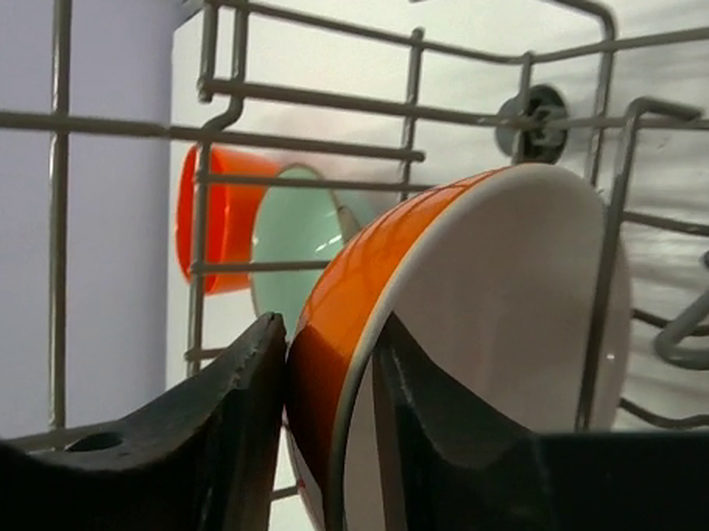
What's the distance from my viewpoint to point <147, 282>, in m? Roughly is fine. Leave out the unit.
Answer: 0.80
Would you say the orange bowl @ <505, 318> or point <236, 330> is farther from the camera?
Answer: point <236, 330>
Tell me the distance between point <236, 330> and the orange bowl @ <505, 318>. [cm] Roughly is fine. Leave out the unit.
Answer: 42
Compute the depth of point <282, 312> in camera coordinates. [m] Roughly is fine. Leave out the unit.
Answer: 0.41
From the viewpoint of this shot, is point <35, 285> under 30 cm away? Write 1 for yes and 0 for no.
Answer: 0
